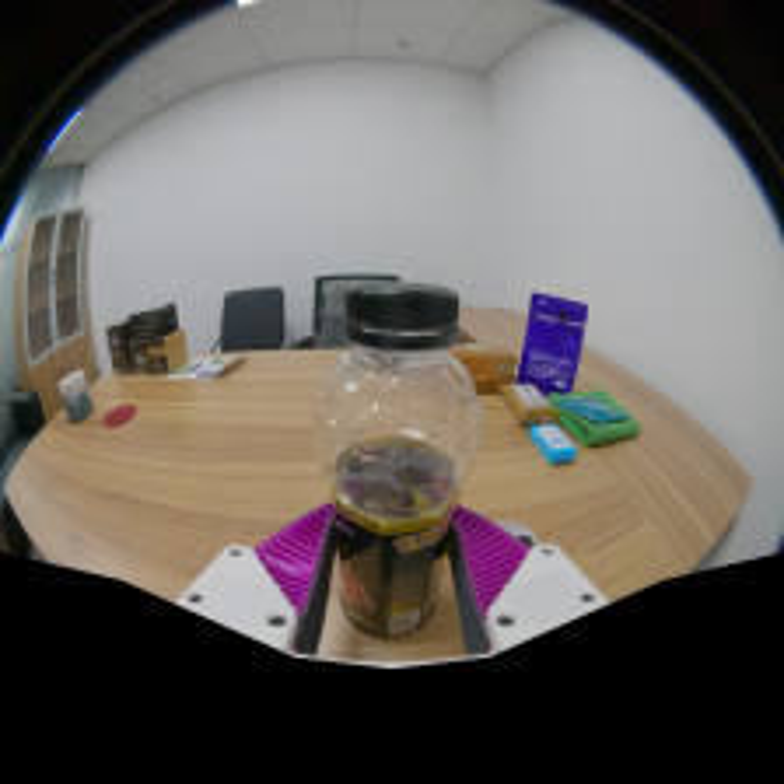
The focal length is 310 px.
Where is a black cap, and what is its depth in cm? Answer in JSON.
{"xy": [407, 316], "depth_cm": 9.0}
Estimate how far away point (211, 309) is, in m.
1.682
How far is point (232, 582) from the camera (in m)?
0.071
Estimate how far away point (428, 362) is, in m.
0.099
